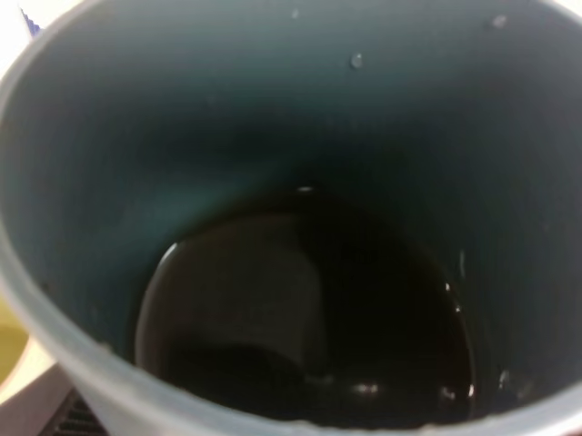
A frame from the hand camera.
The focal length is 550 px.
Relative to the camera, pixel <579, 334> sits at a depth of 3.9 inches.
